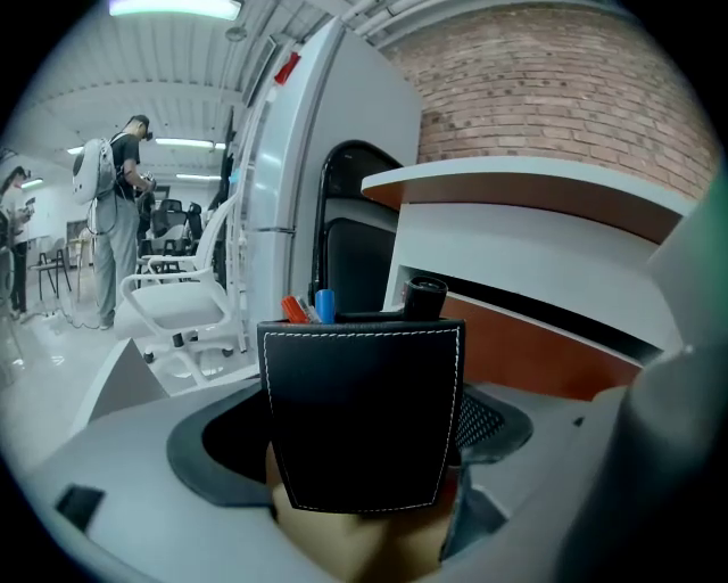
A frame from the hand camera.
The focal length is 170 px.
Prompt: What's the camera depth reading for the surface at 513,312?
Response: 144 millimetres

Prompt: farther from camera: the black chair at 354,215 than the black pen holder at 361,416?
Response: yes

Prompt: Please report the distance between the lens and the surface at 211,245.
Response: 507 millimetres

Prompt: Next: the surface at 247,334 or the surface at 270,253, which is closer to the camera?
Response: the surface at 270,253

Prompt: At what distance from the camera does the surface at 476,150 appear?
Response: 524 millimetres

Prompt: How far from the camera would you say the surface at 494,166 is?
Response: 83 millimetres

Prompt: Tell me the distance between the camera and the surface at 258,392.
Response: 76 millimetres

